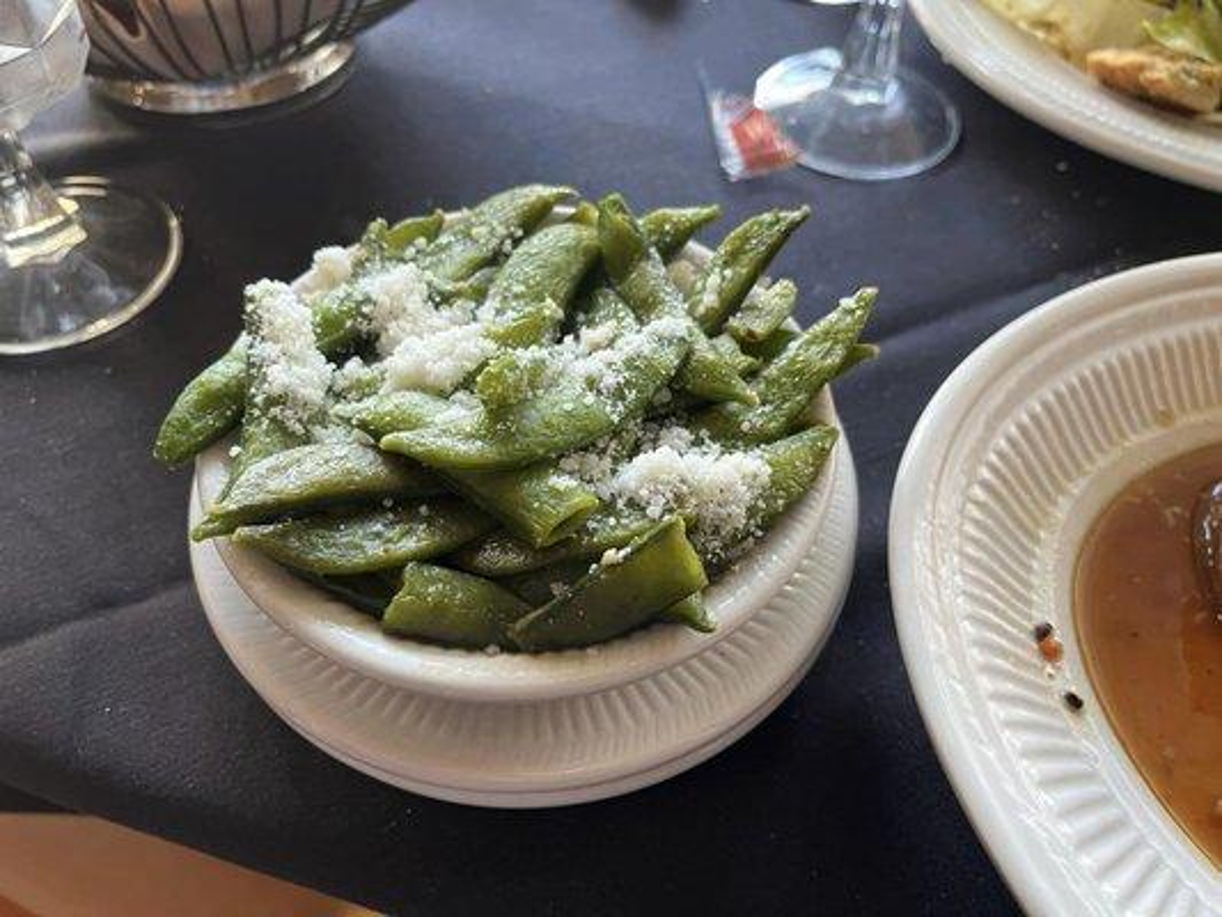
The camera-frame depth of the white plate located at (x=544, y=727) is 42.4 centimetres.
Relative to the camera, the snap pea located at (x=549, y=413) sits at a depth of 42.1 centimetres.
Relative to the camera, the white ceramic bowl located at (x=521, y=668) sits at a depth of 39.8 centimetres.
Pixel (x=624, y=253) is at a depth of 47.8 centimetres.
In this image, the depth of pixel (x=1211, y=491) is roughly 47.1 centimetres.
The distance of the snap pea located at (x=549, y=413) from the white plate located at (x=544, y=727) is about 6.9 centimetres.
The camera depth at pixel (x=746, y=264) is 48.0 centimetres.
